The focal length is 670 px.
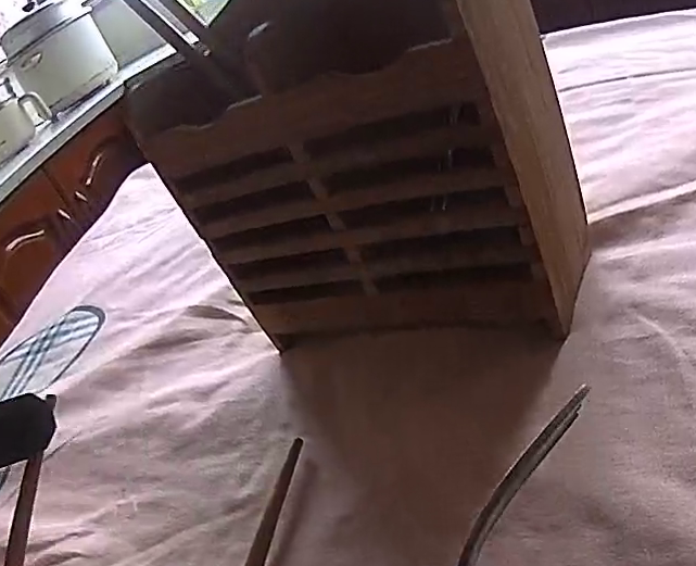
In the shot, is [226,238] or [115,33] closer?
[226,238]

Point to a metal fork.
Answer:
(521, 464)

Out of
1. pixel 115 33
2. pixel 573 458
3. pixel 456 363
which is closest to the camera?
pixel 573 458

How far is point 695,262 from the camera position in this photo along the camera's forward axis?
0.235m

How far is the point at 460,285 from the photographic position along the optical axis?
24.6 centimetres

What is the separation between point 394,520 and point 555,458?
5.4 centimetres

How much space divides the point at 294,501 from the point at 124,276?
313 millimetres

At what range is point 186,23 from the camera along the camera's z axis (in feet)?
0.943

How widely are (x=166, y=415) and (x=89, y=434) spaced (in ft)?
0.182

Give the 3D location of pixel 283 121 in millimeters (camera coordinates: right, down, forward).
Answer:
(-23, -56, 227)

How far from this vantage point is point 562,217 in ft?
0.789

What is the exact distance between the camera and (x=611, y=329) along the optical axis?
0.226 m

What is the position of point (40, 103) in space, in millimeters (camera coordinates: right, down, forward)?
(-777, -478, 1529)

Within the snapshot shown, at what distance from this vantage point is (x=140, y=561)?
236 millimetres

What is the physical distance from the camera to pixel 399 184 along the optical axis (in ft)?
0.740

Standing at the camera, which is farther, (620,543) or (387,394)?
(387,394)

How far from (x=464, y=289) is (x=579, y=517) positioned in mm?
100

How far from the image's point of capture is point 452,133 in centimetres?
20.4
